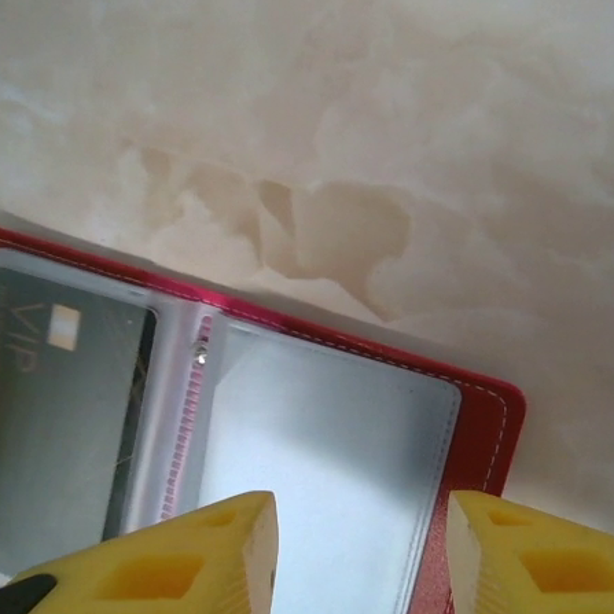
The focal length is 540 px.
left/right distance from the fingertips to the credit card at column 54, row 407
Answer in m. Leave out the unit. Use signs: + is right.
-0.082
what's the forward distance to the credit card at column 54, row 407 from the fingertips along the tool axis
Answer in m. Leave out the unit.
0.050
